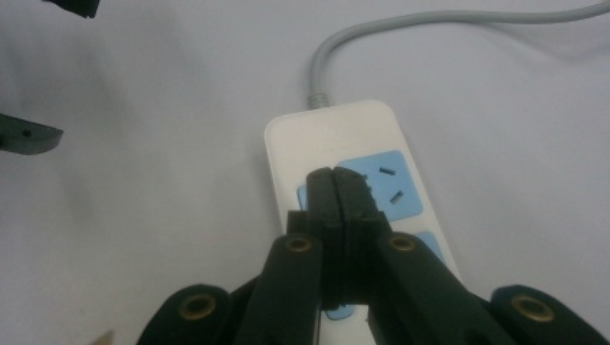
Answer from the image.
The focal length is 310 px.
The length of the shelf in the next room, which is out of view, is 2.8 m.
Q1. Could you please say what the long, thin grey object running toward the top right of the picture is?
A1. A power cable

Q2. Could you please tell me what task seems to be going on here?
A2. The gripper seems to be reaching for a power strip.

Q3. Is point 479,97 less than 50 centimeters away from where the picture was taken? Write 1 for yes and 0 for no.
A3. 1

Q4. From where the camera stands, is point 97,161 or point 217,288 closer?
A4. point 217,288

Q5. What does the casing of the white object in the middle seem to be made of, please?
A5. It seems to be made of plastic.

Q6. How much distance lies between point 97,161 and the power strip at 346,151, point to point (centimetres)? Leave out the unit.
A6. 14.6

Q7. Less than 10 centimeters between the lens and the power strip at 346,151? Write 1 for yes and 0 for no.
A7. 0

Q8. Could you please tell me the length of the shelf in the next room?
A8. The shelf in the next room is 2.8 m long.

